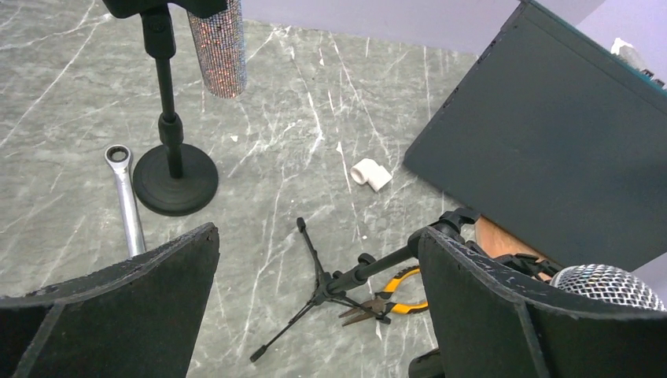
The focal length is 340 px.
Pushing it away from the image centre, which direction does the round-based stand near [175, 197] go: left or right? Left.
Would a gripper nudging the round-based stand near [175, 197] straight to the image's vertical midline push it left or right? Right.
